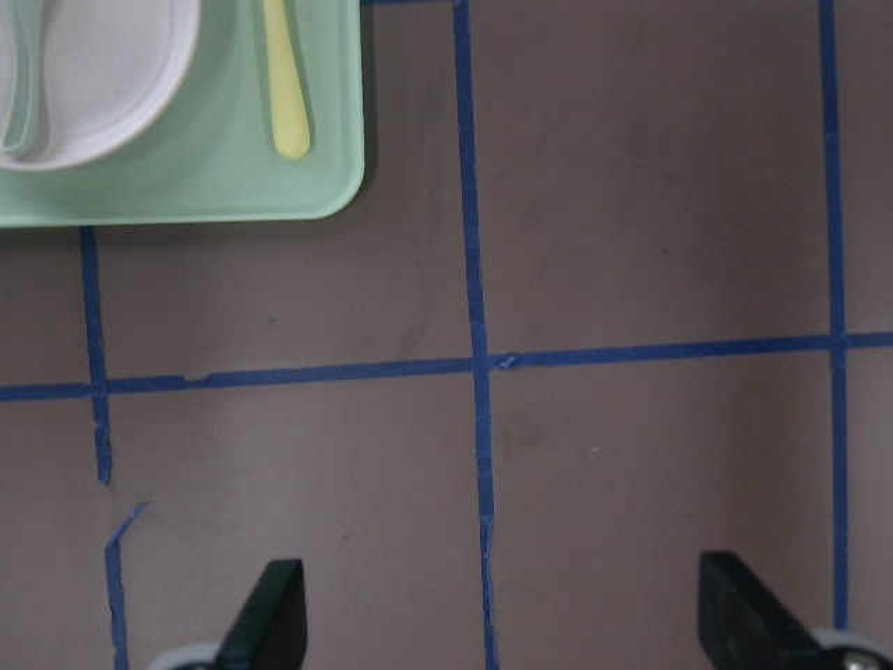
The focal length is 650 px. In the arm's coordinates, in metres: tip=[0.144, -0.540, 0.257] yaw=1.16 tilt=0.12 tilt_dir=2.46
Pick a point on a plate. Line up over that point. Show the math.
Plate: pixel (116, 55)
Going straight down, the gripper lands at: (459, 431)
Offset right in the image ≈ -0.208 m
Offset up in the image ≈ 0.241 m
Image right, in the arm's axes = (cos(yaw), sin(yaw)) = (cos(1.16), sin(1.16)) = (0.399, 0.917)
Image up, in the arm's axes = (-sin(yaw), cos(yaw)) = (-0.917, 0.399)
Move = offset right · image right + offset up · image up = -0.208 · (0.399, 0.917) + 0.241 · (-0.917, 0.399) = (-0.304, -0.095) m
Goal = tip + move = (0.144, -0.540) + (-0.304, -0.095) = (-0.160, -0.635) m
Distance to move = √((-0.304)² + (-0.095)²) = 0.318 m
Already lined up (within 0.02 m)? 0.318 ≥ 0.02, so no
